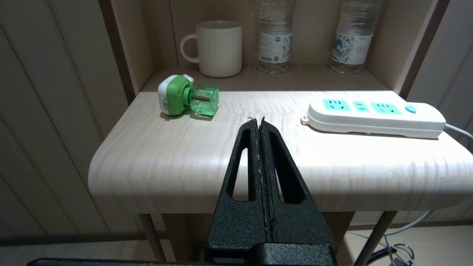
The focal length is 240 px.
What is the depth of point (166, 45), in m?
0.520
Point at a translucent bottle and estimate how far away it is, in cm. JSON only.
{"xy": [360, 10], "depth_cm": 43.7}
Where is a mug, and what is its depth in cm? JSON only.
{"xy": [217, 34], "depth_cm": 43.7}
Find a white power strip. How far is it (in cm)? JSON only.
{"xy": [370, 113], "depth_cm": 31.4}
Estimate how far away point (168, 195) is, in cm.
28.2
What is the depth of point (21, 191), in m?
0.673
